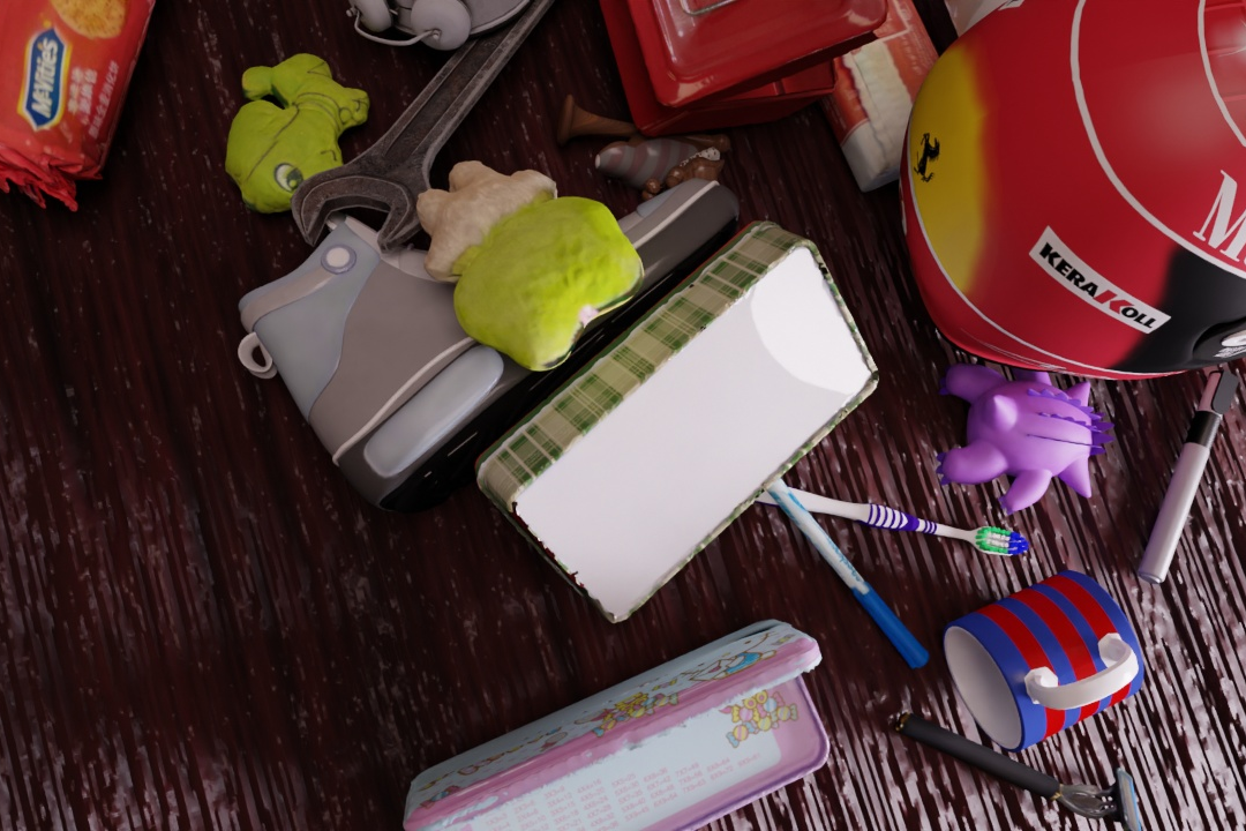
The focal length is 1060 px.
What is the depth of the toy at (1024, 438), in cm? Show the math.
Edges: (944, 452), (1103, 451)
True size parallel to the image plane ≈ 9.2 cm
Size in pixels = sqrt((1103 - 944)^2 + (452 - 451)^2) = 159 px
Depth = focal length * true size / size in pixels = 1060 * 9.2 / 159 = 61.3 cm
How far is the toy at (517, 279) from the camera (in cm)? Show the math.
Edges: (419, 194), (570, 354)
True size parallel to the image plane ≈ 10.5 cm
Size in pixels = sqrt((570 - 419)^2 + (354 - 194)^2) = 220 px
Depth = focal length * true size / size in pixels = 1060 * 10.5 / 220 = 50.6 cm
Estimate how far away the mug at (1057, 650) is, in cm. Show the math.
Edges: (962, 698), (1126, 616)
True size parallel to the image plane ≈ 9.8 cm
Size in pixels = sqrt((1126 - 962)^2 + (698 - 616)^2) = 183 px
Depth = focal length * true size / size in pixels = 1060 * 9.8 / 183 = 56.8 cm
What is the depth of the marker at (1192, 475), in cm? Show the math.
Edges: (1228, 370), (1148, 581)
True size parallel to the image plane ≈ 13.7 cm
Size in pixels = sqrt((1228 - 1148)^2 + (581 - 370)^2) = 226 px
Depth = focal length * true size / size in pixels = 1060 * 13.7 / 226 = 64.3 cm
